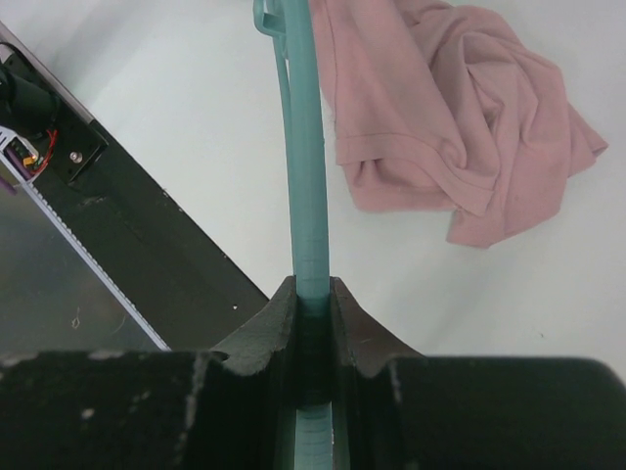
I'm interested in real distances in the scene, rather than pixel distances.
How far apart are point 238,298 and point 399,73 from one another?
28.9cm

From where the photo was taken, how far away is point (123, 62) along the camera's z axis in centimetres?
48.0

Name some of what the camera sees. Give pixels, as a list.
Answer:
- teal hanger (305, 147)

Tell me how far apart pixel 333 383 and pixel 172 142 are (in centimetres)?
42.1

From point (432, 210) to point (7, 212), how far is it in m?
0.531

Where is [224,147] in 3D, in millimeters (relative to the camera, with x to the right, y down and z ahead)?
(-108, -105, 443)

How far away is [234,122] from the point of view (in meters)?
0.443

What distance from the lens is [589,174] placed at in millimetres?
366

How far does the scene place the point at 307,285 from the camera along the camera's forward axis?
12.3 cm

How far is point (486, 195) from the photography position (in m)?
0.352

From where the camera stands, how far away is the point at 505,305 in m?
0.371

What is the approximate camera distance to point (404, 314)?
0.389m

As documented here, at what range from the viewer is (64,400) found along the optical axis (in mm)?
32

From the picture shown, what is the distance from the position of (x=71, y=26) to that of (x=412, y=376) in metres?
0.642

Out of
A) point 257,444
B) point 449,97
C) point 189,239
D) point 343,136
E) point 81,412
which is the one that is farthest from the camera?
point 189,239

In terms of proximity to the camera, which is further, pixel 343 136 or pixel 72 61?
pixel 72 61

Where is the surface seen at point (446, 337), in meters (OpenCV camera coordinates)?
(0.128, 0.099, 0.379)

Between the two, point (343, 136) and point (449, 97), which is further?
point (343, 136)
